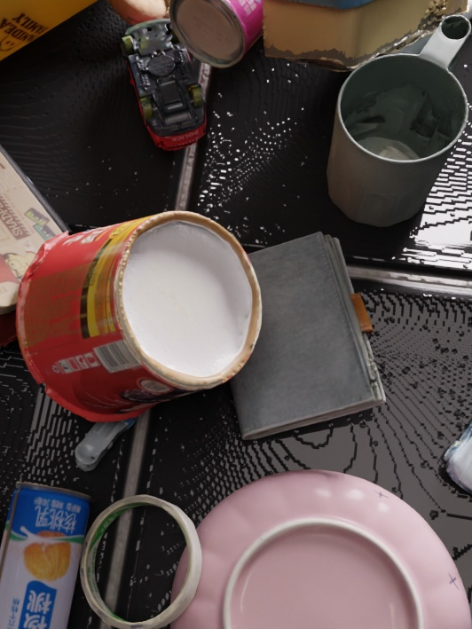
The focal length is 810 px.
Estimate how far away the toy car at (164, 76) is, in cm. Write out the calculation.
Edges: (153, 20), (191, 144)
Actual size ≈ 10.4 cm
Size in pixels = sqrt((191 - 153)^2 + (144 - 20)^2) = 130 px
Distance from the camera = focal length * actual size / size in pixels = 810 * 10.4 / 130 = 64.8 cm
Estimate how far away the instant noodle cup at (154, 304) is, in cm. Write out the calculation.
Edges: (16, 313), (262, 313)
Actual size ≈ 15.9 cm
Size in pixels = 262 - 16 = 246 px
Distance from the camera = focal length * actual size / size in pixels = 810 * 15.9 / 246 = 52.4 cm
